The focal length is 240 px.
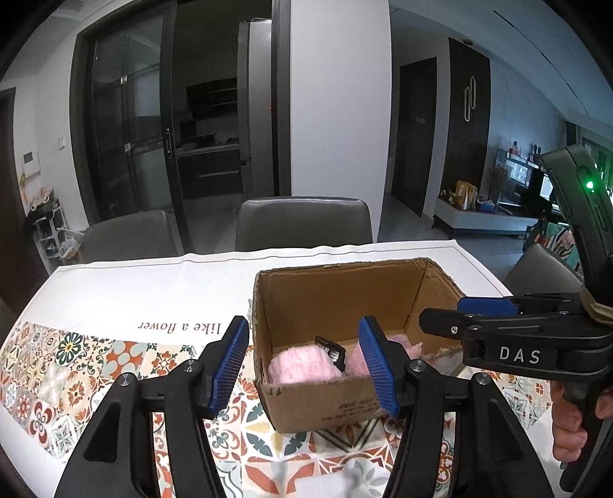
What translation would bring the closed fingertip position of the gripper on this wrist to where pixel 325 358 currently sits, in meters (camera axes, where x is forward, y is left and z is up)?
(0.088, -0.022, -0.062)

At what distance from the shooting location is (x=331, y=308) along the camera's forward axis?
31.1 centimetres

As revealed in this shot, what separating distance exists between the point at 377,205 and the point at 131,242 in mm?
1366

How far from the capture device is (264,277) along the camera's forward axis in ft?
0.89

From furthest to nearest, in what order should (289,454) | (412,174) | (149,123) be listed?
(412,174), (149,123), (289,454)

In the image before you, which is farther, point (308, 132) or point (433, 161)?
point (433, 161)

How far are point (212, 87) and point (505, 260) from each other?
13.936ft

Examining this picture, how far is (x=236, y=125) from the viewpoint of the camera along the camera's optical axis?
2845 mm

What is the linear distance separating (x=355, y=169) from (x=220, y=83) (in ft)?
8.66

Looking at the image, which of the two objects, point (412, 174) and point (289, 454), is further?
point (412, 174)

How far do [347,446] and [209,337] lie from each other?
277 millimetres

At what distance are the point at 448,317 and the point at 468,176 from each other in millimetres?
2890

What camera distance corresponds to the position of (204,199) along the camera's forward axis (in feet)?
10.14

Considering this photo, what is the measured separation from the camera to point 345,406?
189mm

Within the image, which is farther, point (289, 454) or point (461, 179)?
point (461, 179)

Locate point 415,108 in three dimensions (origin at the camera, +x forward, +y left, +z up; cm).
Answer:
(237.5, -147.1, 200.3)

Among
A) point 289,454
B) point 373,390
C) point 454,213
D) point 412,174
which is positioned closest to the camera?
point 373,390

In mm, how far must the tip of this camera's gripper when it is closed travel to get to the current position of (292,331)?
208

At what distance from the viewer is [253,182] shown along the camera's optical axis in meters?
1.49

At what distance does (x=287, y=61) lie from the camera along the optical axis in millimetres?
923

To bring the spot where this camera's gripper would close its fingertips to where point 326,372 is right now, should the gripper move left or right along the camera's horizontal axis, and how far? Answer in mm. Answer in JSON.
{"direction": "right", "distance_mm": 21}

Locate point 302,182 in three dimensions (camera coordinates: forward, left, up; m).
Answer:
(1.328, 0.006, 0.457)

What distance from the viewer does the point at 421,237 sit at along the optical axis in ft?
7.38

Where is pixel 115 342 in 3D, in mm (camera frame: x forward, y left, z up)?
(323, 361, -157)

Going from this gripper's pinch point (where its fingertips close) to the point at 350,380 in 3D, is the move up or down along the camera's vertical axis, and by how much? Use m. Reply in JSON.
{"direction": "down", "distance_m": 0.054}

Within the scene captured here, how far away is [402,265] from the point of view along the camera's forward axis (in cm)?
29.0

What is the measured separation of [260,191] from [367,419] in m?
1.46
